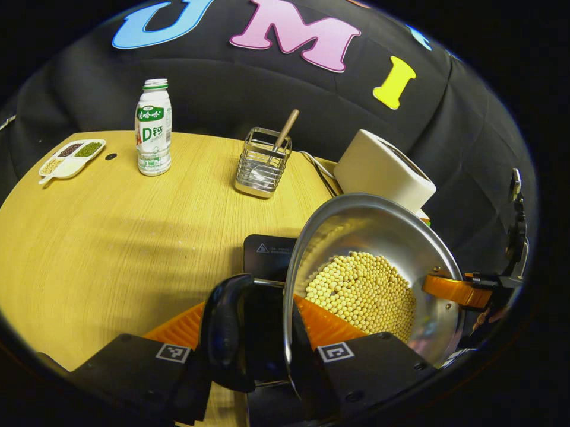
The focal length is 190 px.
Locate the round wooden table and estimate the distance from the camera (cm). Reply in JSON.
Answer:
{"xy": [100, 237], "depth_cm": 16.5}

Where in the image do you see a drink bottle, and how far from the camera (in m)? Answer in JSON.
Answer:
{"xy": [154, 136], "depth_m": 0.226}

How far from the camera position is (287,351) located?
7.0cm

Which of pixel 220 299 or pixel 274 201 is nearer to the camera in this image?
pixel 220 299

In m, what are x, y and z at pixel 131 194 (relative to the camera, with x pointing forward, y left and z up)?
(0.238, 0.252, 0.039)

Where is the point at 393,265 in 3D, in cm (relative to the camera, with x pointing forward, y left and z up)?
(24.6, -17.0, -8.7)

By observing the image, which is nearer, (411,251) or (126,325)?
(126,325)

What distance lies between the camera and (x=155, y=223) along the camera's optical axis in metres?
0.224

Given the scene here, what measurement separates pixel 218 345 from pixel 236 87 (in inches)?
23.43

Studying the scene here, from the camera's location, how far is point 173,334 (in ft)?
0.214

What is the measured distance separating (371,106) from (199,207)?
68.1 centimetres

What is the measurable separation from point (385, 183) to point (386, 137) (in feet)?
1.682

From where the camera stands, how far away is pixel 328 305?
6.66 inches

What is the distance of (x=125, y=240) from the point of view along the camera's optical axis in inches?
7.26

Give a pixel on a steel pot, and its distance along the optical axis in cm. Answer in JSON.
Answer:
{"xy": [379, 231], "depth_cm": 23.9}

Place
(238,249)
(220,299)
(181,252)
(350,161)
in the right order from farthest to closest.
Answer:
(350,161), (238,249), (181,252), (220,299)

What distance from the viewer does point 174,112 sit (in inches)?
15.98

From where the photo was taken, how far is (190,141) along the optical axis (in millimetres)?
412

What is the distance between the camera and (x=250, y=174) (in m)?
0.310

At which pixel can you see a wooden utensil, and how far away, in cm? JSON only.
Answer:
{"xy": [288, 127], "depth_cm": 32.9}

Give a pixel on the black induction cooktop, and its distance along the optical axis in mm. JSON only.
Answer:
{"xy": [267, 255], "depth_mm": 190}

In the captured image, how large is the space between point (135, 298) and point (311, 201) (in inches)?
13.91
